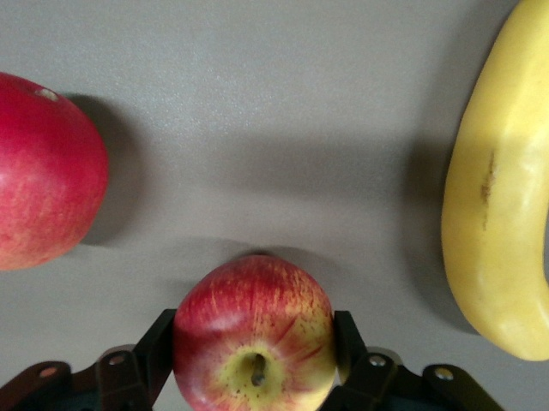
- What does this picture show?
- It shows two apples and a banana on a plain grey surface, with one of the apples between the black fingers of a gripper.
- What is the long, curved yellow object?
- A banana
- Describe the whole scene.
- Three pieces of fruit rest on a smooth grey surface: a mostly red apple at the left, a red and yellow apple at the bottom, and a yellow banana at the right. The black fingers of a gripper are on either side of the bottom apple. The fruit casts soft shadows on the surface.
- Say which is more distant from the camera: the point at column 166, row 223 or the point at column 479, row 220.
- My answer is the point at column 166, row 223.
